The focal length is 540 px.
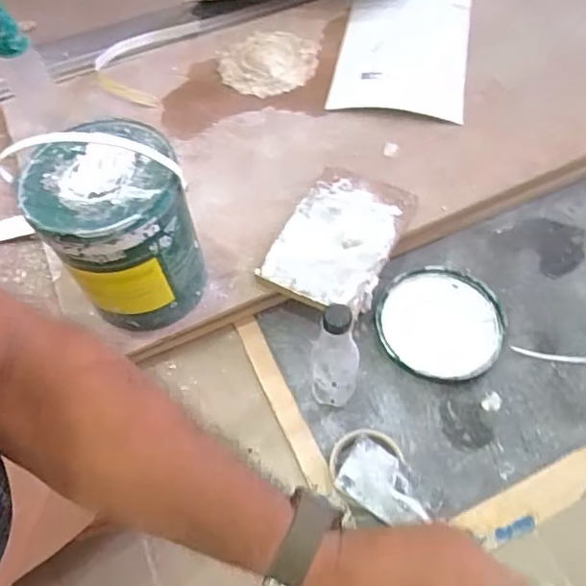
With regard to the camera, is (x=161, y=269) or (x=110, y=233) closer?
(x=110, y=233)

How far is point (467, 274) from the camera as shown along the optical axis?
2.522ft

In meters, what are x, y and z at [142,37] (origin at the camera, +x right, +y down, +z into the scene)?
(-0.305, -0.517, 1.089)

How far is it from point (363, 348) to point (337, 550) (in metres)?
0.466

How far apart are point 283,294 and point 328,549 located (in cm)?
46.4

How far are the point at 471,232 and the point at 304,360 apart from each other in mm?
323

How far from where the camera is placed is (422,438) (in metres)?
0.665

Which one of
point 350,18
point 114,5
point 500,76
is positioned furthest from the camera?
point 114,5

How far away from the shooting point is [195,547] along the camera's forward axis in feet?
0.950

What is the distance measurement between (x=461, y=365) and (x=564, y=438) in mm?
145

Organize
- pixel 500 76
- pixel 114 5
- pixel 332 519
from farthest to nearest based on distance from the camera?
pixel 114 5, pixel 500 76, pixel 332 519

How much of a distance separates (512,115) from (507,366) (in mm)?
421

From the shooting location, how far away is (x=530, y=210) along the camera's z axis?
2.751 ft

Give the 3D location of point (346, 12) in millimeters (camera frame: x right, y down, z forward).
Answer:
(103, -542, 1036)

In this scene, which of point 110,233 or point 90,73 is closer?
point 110,233

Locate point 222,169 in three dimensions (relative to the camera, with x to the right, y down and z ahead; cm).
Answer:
(-11.2, -19.6, 85.5)

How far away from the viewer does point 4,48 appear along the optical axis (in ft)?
2.506

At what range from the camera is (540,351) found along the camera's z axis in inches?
28.07

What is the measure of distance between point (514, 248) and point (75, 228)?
0.603 metres

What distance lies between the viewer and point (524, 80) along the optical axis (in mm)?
904

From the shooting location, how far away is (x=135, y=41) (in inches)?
42.84

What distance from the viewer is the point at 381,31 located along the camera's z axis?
3.151ft

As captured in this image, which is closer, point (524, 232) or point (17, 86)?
point (524, 232)
